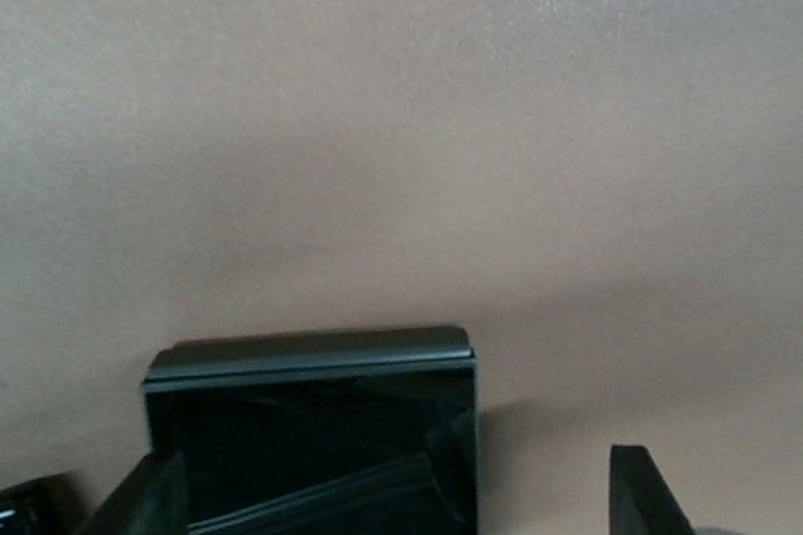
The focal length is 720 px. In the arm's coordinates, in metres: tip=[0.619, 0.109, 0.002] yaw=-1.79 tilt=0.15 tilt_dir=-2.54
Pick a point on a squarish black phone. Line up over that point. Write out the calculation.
Squarish black phone: pixel (315, 471)
Spot straight below the gripper: (401, 462)
Gap right in the picture ≈ -0.019 m
Gap up in the picture ≈ 0.001 m
Picture right, in the arm's axes = (cos(yaw), sin(yaw)) = (cos(-1.79), sin(-1.79)) = (-0.217, -0.976)
Picture up, in the arm's axes = (-sin(yaw), cos(yaw)) = (0.976, -0.217)
Move = gap right × picture right + gap up × picture up = -0.019 × (-0.217, -0.976) + 0.001 × (0.976, -0.217) = (0.005, 0.018) m
Goal = tip + move = (0.619, 0.109) + (0.005, 0.018) = (0.624, 0.127) m
Distance to move = √(0.005² + 0.018²) = 0.019 m
Lined up before the move (within 0.02 m)? 0.019 < 0.02, so yes
